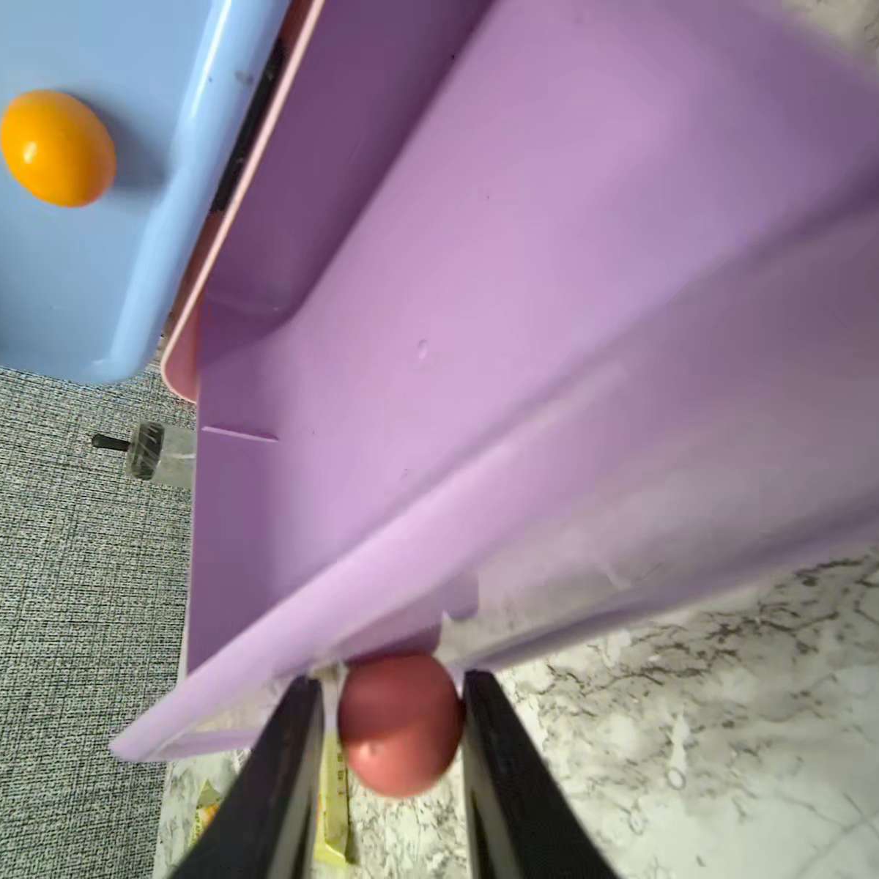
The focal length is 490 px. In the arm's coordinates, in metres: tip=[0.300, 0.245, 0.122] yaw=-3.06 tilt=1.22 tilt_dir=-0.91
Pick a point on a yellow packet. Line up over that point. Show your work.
Yellow packet: pixel (331, 828)
Where the gripper would land: (700, 698)
Gap right in the picture ≈ -0.202 m
Gap up in the picture ≈ -0.065 m
Picture right, in the arm's axes = (cos(yaw), sin(yaw)) = (cos(-3.06), sin(-3.06)) = (-0.997, -0.082)
Picture up, in the arm's axes = (-sin(yaw), cos(yaw)) = (0.082, -0.997)
Move = gap right × picture right + gap up × picture up = -0.202 × (-0.997, -0.082) + (-0.065) × (0.082, -0.997) = (0.196, 0.081) m
Target = tip + move = (0.300, 0.245) + (0.196, 0.081) = (0.496, 0.326) m
Length of the move = √(0.196² + 0.081²) = 0.212 m
Lined up to begin with (within 0.02 m)? 0.212 ≥ 0.02, so no
